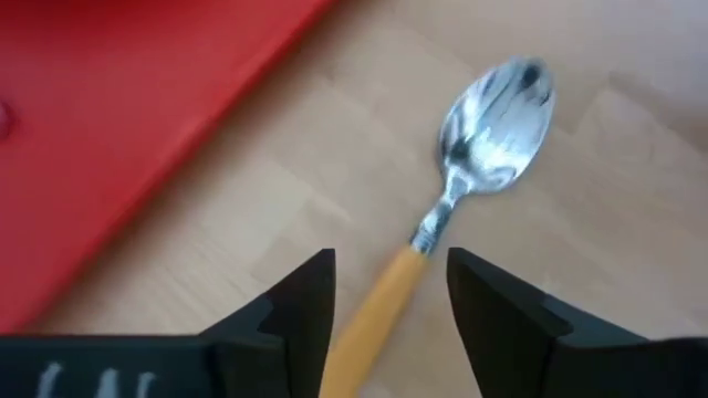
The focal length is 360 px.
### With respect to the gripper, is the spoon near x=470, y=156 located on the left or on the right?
Measured against the claw, the spoon near x=470, y=156 lies right.

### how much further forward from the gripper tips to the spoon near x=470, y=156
The approach depth from the fingertips to the spoon near x=470, y=156 is about 5.2 centimeters.

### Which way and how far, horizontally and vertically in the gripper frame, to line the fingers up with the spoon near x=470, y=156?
To line the gripper up with the spoon near x=470, y=156 in its own frame, it should move 3.7 centimeters right and 2.0 centimeters up.

